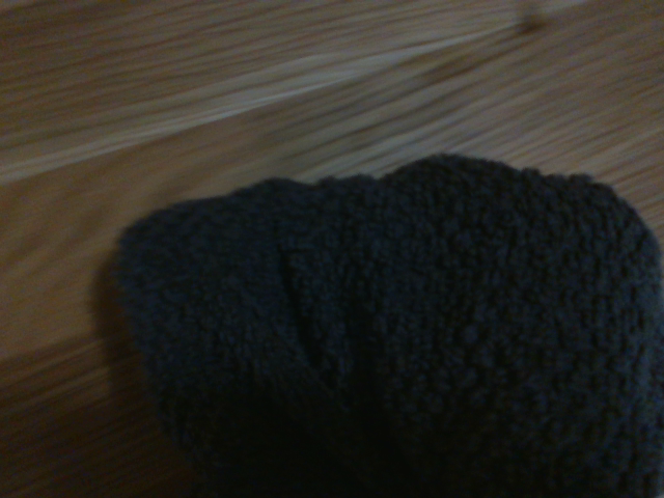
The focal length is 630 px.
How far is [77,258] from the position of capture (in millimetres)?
176

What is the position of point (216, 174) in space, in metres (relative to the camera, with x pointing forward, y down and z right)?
(0.184, -0.020, -0.034)

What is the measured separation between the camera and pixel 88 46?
0.602 ft

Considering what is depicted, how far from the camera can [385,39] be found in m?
0.197

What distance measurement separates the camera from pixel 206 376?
5.62 inches

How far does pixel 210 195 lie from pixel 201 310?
0.159 ft

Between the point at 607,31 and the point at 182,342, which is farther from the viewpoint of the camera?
the point at 607,31

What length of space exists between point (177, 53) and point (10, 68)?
0.046 m

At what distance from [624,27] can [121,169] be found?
0.543ft

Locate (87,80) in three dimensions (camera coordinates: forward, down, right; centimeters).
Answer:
(18.2, -4.7, -7.1)

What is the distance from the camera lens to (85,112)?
0.594 ft

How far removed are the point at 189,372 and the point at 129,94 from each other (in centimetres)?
8.7

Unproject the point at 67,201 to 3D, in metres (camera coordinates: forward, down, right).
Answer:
(0.177, -0.012, -0.074)

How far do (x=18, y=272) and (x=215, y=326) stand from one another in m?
0.067

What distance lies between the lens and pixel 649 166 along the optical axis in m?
0.202

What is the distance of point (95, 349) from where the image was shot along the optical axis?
6.84 inches

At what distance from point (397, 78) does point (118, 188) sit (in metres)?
0.090

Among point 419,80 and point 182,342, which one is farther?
point 419,80

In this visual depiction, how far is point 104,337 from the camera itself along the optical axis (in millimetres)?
174

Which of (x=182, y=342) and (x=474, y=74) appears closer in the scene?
(x=182, y=342)

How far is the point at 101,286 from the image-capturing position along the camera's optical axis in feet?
0.577
